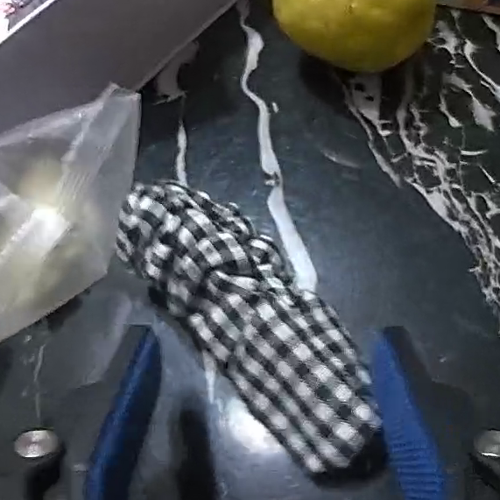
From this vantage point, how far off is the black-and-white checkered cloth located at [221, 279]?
approximately 12.3 cm
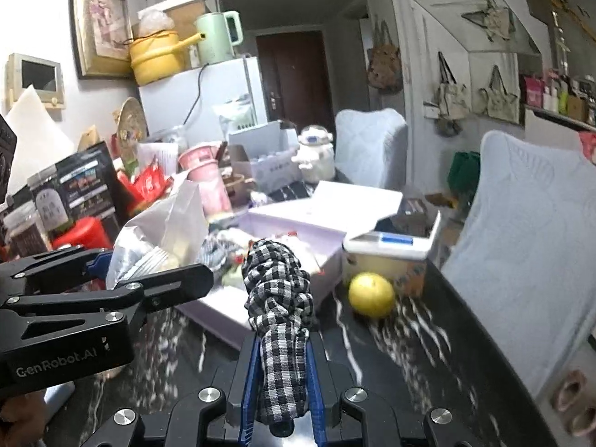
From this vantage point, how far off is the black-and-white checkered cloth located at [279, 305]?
approximately 11.8 cm
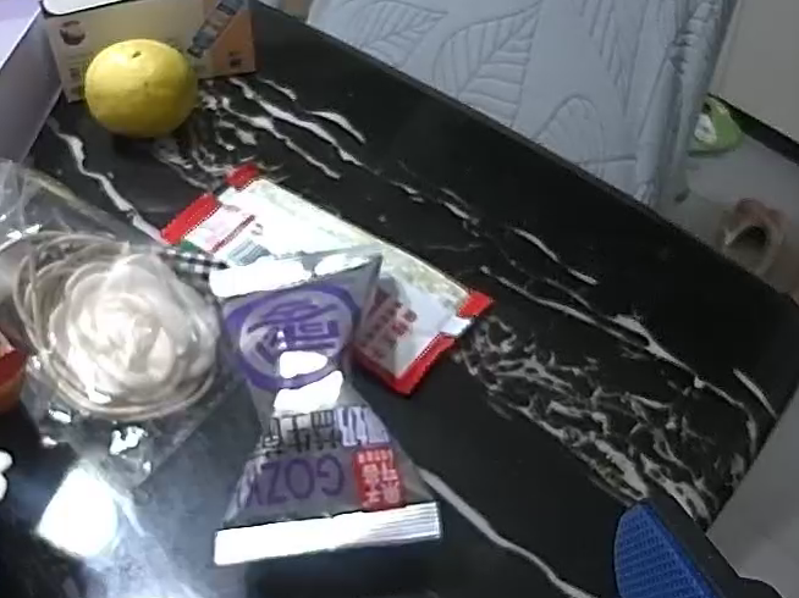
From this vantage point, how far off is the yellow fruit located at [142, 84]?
approximately 35.9 cm
